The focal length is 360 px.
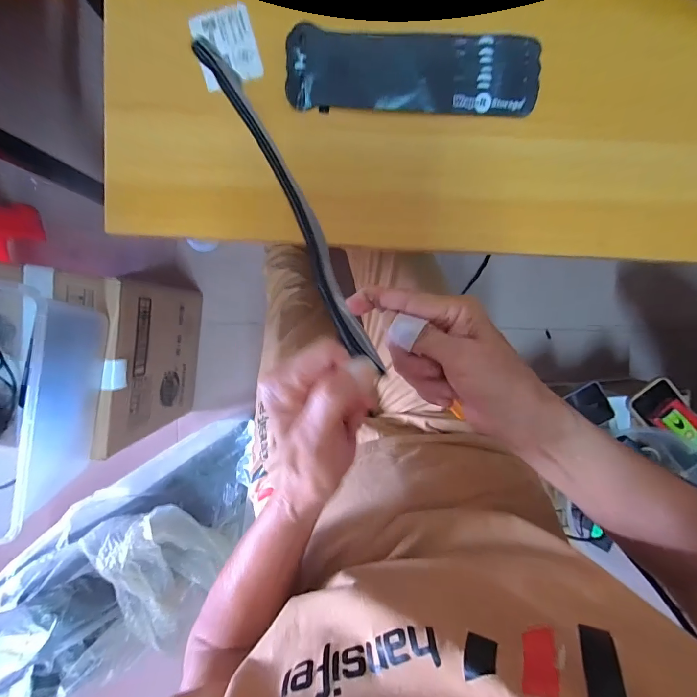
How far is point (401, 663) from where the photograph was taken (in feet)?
0.614

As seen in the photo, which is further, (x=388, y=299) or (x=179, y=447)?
(x=179, y=447)

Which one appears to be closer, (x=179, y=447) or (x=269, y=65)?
(x=269, y=65)

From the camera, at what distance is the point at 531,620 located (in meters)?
0.198

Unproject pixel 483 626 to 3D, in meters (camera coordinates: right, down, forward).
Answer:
(0.075, 0.154, 0.199)

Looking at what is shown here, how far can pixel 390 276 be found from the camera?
446mm

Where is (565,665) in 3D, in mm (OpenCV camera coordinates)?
(105, 154, 175)

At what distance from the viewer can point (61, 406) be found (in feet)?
1.596

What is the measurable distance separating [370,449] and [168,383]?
49.5 cm

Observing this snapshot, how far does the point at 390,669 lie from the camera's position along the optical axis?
7.43 inches

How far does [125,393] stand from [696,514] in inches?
26.71

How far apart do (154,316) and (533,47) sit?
0.626m

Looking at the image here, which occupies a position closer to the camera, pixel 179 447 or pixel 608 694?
pixel 608 694

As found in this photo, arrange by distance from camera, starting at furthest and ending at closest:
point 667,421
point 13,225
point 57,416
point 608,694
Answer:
point 13,225 > point 667,421 > point 57,416 > point 608,694

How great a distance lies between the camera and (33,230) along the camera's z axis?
32.33 inches

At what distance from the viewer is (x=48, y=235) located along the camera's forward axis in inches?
31.83

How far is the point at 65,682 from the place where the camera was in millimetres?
604

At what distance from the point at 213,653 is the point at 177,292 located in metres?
0.617

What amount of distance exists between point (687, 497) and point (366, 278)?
0.364m

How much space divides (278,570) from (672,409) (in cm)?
66.7

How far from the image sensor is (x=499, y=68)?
0.289m

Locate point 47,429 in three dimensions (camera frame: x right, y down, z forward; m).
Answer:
(-0.394, 0.106, 0.471)

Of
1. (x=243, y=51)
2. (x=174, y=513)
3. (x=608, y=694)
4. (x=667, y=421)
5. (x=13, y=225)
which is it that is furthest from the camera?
(x=13, y=225)
